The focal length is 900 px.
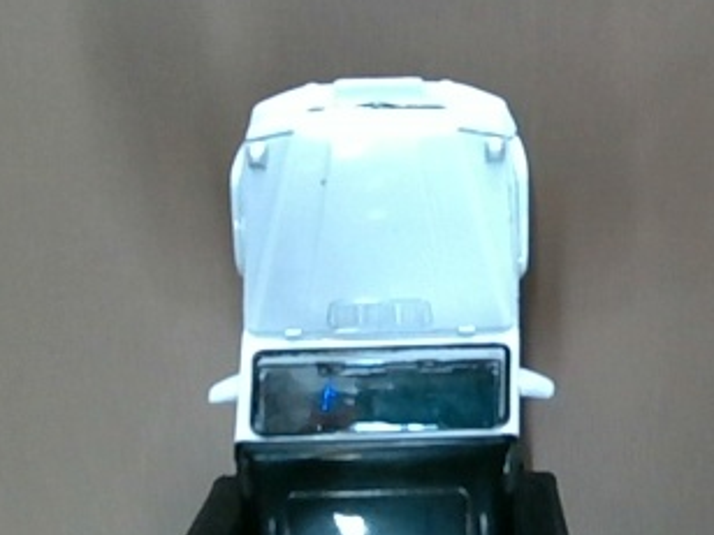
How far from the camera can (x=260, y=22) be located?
0.547 feet

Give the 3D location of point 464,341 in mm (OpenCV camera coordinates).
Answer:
(18, 12, 146)

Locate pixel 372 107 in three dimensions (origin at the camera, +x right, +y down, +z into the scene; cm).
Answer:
(0.2, -2.6, 14.2)

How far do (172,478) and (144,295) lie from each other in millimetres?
40

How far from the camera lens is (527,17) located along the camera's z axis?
0.537 ft

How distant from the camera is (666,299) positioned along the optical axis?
0.18 meters

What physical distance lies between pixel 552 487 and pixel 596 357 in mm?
37

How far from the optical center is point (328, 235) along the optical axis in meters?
0.14

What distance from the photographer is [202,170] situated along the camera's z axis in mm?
176

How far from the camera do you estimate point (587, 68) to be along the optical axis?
166 millimetres

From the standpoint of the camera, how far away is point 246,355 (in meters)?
0.15

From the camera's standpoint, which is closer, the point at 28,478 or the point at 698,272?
the point at 698,272

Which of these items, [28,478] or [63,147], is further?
[28,478]

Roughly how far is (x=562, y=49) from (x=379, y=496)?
0.09m

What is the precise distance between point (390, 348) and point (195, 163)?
0.06 m

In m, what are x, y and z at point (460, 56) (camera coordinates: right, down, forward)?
(0.020, -0.040, 0.166)

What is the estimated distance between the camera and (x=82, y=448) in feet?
0.64

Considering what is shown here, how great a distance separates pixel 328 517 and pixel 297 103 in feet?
0.21

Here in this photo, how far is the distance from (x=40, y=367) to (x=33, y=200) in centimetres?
3.5

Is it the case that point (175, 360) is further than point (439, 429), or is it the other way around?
point (175, 360)

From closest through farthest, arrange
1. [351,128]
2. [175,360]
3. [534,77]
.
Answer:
[351,128] < [534,77] < [175,360]

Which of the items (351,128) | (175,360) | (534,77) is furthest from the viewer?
(175,360)

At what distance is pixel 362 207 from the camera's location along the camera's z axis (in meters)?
0.14
